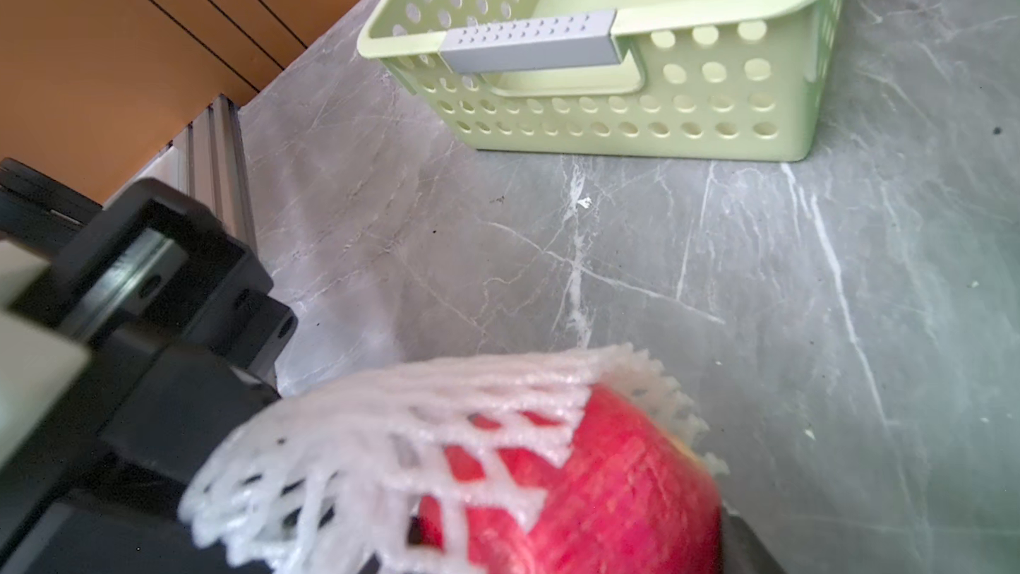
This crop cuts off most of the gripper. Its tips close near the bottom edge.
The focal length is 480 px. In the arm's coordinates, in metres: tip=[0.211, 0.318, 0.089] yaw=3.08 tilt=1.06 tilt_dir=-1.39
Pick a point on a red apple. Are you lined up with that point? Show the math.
Red apple: pixel (570, 541)
Going straight down, the gripper lands at: (577, 543)
Gap right in the picture ≈ 0.008 m
Gap up in the picture ≈ -0.001 m
Picture right, in the arm's axes = (cos(yaw), sin(yaw)) = (cos(3.08), sin(3.08)) = (-0.998, 0.062)
Picture up, in the arm's axes = (-sin(yaw), cos(yaw)) = (-0.062, -0.998)
Move = gap right · picture right + gap up · picture up = 0.008 · (-0.998, 0.062) + (-0.001) · (-0.062, -0.998) = (-0.008, 0.001) m
Target = tip + move = (0.211, 0.318) + (-0.008, 0.001) = (0.203, 0.319) m
Length of the move = √((-0.008)² + 0.001²) = 0.008 m
Lined up (within 0.02 m)? 0.008 < 0.02, so yes
